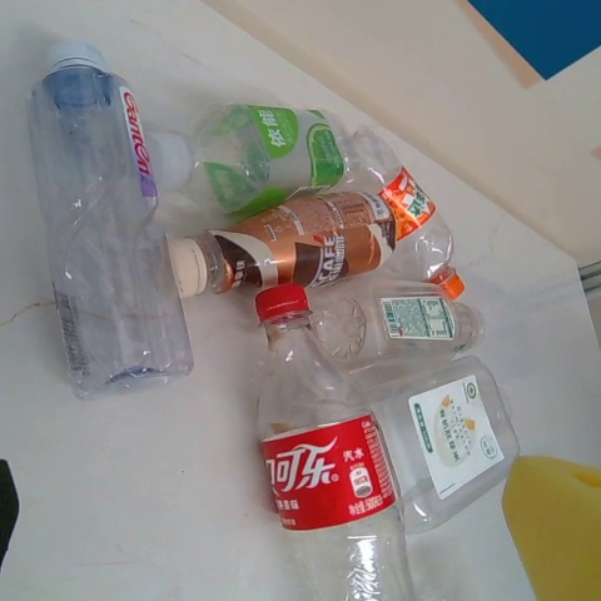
1. If the white label at pixel column 458, row 443 and the red label at pixel column 328, row 472 swapped places, on which side of the red label at pixel column 328, row 472 would the white label at pixel column 458, row 443 then be in the image, left or right?
left
2. To get the bottle at pixel column 125, row 332 more centred, should the arm rotate the camera a bit left?
yes
3. If they were exactly equal in size, which would fill more of the frame: the bottle at pixel column 125, row 332 or the white label at pixel column 458, row 443?
the bottle
4. Placing cropped thumbnails of the red label at pixel column 328, row 472 and the bottle at pixel column 125, row 332 side by side in their original left-to-right order, which would be at the right end, the red label at pixel column 328, row 472 or the bottle at pixel column 125, row 332?
the red label
5. Suppose the gripper grabbed at its current spot and missed the white label at pixel column 458, row 443; from the camera's view, was the miss to the left or right of the white label at pixel column 458, row 443?
left
